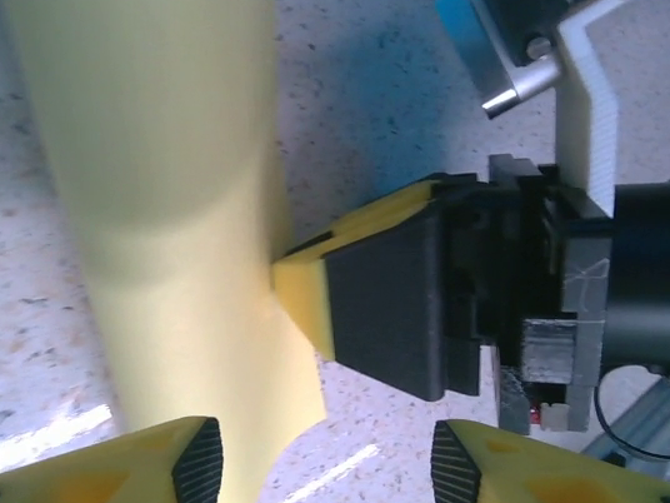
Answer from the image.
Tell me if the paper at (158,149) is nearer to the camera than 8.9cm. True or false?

false

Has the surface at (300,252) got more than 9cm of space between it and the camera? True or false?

true

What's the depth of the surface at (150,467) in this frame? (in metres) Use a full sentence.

Measured from the camera, the surface at (150,467) is 0.067m away.

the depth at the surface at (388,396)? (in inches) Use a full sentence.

In camera coordinates, the surface at (388,396) has a depth of 9.6in.

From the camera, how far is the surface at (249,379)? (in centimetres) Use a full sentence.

The depth of the surface at (249,379) is 18.8cm.

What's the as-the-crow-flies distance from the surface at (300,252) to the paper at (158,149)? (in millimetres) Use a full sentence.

From the surface at (300,252) to the paper at (158,149) it is 60mm.

